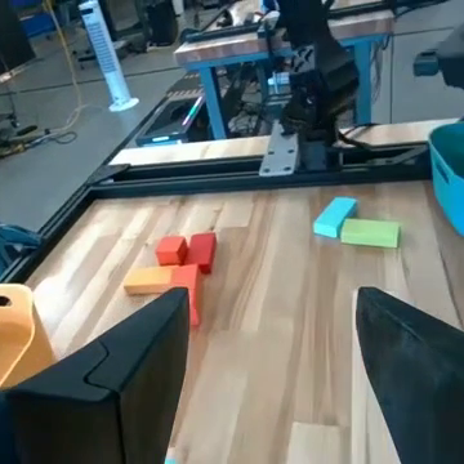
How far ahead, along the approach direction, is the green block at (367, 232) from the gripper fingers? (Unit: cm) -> 34.0 cm.
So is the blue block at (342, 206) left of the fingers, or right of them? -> Right.
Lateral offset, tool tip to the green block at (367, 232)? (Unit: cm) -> 13.0 cm to the right.
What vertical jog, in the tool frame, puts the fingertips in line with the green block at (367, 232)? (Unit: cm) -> 10.0 cm down.
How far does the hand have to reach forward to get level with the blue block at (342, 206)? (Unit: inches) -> 15.6 in.
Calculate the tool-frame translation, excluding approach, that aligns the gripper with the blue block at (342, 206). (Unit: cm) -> 11.3 cm to the right, 8.6 cm down.
